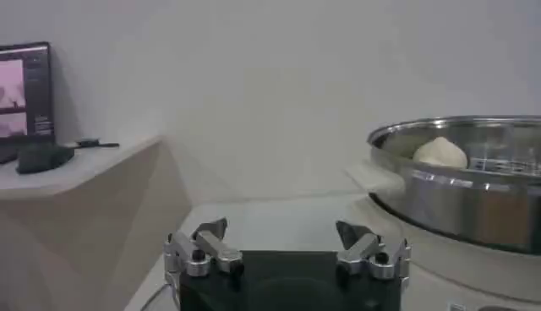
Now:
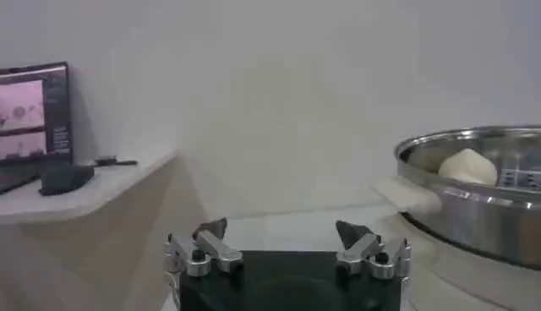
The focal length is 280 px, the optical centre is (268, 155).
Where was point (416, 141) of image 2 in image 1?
[390, 129]
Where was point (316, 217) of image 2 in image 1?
[298, 203]
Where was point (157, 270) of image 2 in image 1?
[141, 254]
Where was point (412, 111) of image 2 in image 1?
[394, 101]
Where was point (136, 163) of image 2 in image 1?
[118, 145]
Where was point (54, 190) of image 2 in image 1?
[31, 168]
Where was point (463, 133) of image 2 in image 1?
[435, 123]
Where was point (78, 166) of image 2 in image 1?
[59, 147]
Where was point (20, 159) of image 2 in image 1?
[1, 139]
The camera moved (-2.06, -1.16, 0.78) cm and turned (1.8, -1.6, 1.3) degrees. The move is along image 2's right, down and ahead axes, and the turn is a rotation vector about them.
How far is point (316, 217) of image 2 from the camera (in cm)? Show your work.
Same point in image 1: (298, 203)
Lens distortion: small
Without the rotation = (298, 203) rotated by (-1.8, 1.6, -1.3) degrees = (307, 211)
Parallax in x = 307 − 316 = -9 px, too small to triangulate
Estimated depth ≈ 68.9 cm
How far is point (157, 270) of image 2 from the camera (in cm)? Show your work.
Same point in image 1: (141, 254)
Lens distortion: small
Without the rotation = (141, 254) rotated by (-1.8, 1.6, -1.3) degrees = (151, 266)
Parallax in x = 151 − 157 = -6 px, too small to triangulate
Estimated depth ≈ 83.2 cm
